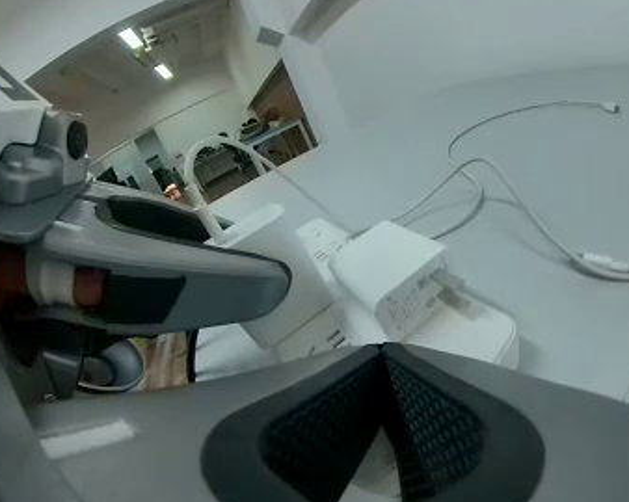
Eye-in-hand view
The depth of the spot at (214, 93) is 5.16 m.
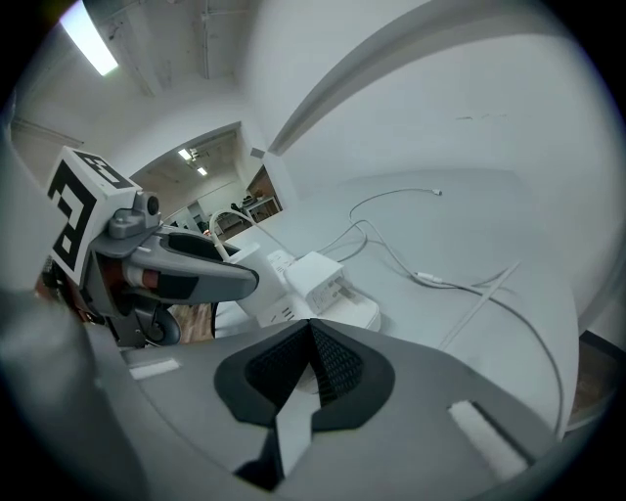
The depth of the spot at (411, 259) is 0.17 m.
